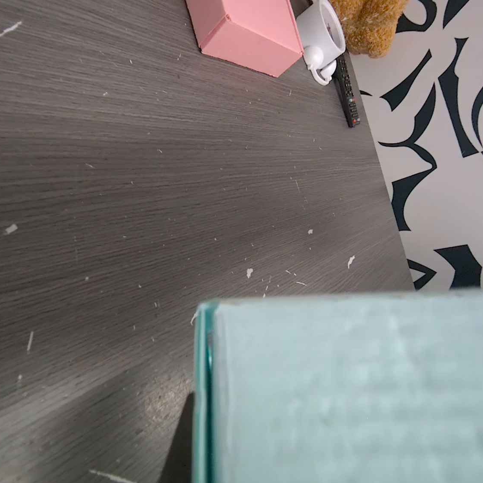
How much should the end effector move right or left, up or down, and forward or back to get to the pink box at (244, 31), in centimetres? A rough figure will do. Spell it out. Right: four centimetres / up: fourteen centimetres / forward: twenty-eight centimetres
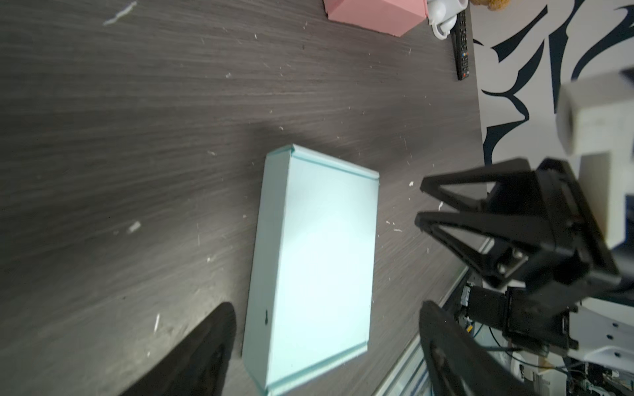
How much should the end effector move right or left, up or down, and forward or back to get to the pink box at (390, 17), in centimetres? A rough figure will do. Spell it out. Right: eight centimetres / up: fourteen centimetres / forward: twenty-six centimetres
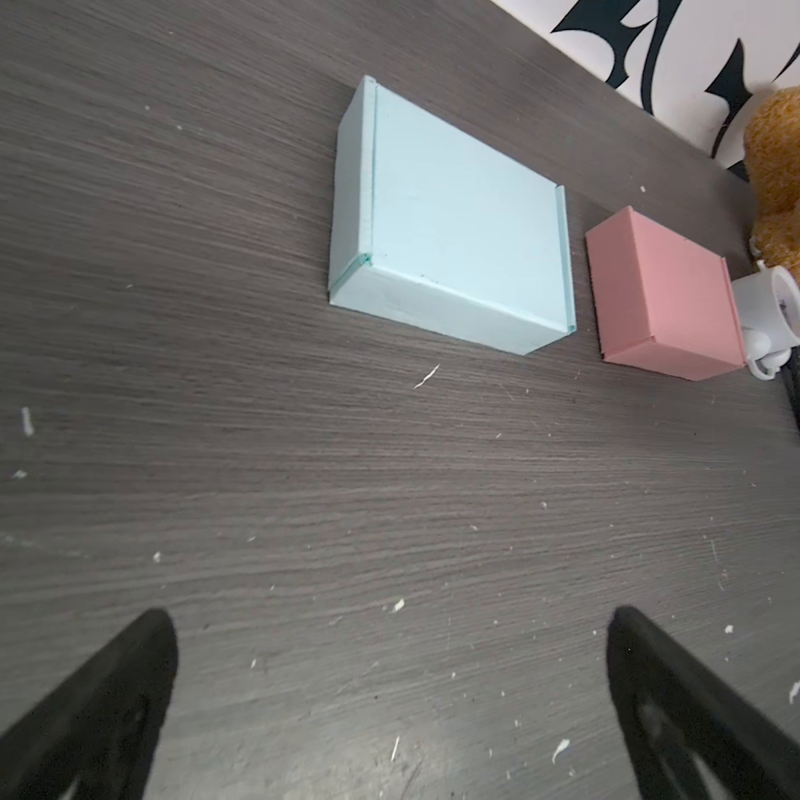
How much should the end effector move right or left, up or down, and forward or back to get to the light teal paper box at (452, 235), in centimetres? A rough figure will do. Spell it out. Right: four centimetres / up: five centimetres / forward: nineteen centimetres
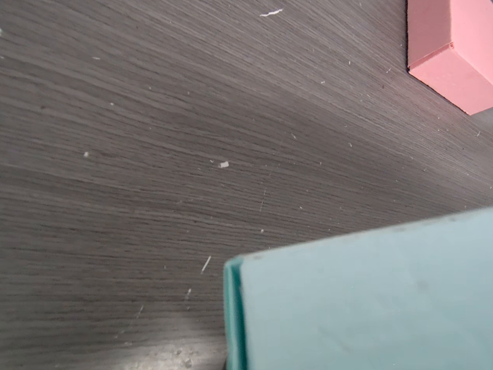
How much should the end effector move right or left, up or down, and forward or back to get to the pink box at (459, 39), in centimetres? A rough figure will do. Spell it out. Right: twenty centimetres / up: eleven centimetres / forward: twenty-three centimetres
